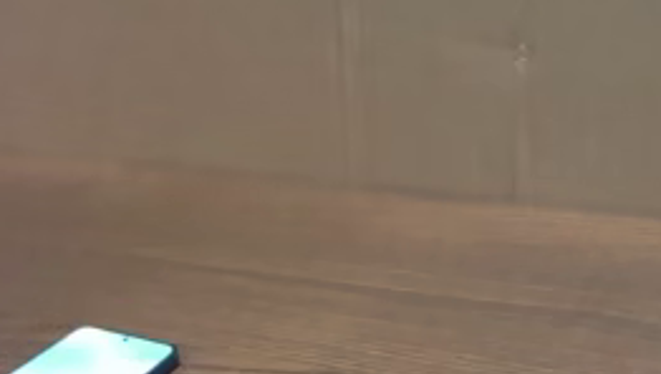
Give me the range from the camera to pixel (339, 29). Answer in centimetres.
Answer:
Roughly 66.6 cm.
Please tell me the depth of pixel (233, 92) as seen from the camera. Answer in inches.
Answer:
28.8 in.
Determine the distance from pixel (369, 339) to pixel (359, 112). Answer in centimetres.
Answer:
About 25.4 cm apart.
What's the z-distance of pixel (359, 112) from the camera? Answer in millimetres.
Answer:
Close to 684 mm.
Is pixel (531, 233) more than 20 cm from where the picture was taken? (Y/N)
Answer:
Y
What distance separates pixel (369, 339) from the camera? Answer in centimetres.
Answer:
Around 47.8 cm.
